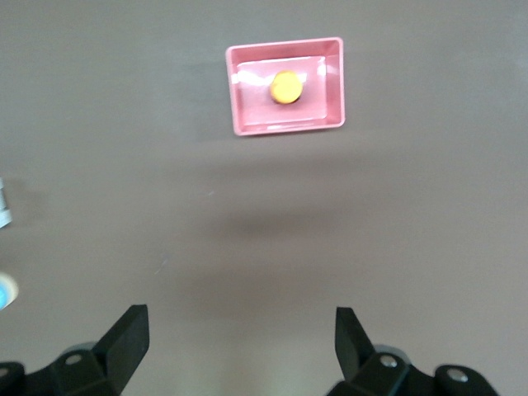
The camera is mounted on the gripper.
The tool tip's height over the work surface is 14 inches.
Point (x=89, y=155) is 0 inches above the work surface.
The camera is 20 inches above the work surface.
